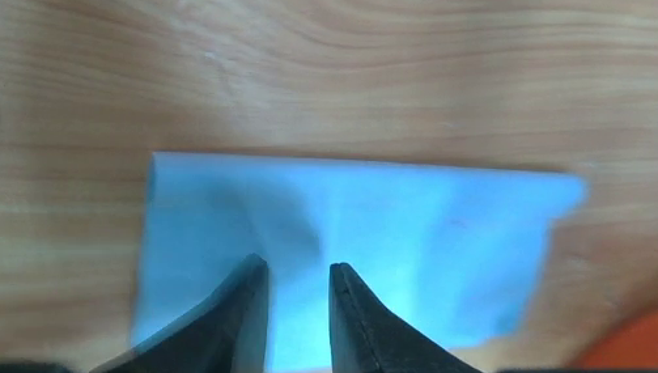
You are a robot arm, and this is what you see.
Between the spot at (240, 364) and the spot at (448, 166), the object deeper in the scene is the spot at (448, 166).
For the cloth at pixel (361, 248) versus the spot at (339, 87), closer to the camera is the spot at (339, 87).
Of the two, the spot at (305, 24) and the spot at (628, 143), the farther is the spot at (628, 143).
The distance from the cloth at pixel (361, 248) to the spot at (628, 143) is 10.4cm.
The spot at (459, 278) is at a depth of 18.7cm.
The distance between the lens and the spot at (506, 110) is 16.8cm.
